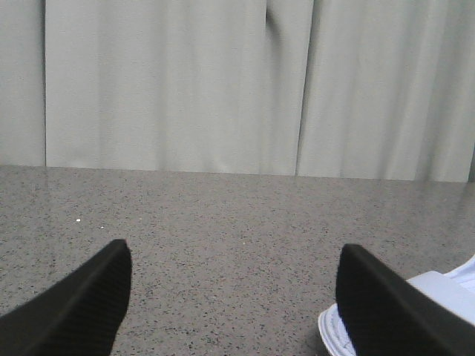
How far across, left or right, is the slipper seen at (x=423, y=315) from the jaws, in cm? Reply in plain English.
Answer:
Centering the tool tip on the slipper seen at (x=423, y=315) calls for a sideways translation of 4 centimetres right.
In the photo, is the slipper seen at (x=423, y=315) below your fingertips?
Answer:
Yes.
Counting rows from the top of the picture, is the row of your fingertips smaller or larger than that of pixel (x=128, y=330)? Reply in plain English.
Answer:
The row number is smaller for the fingertips.
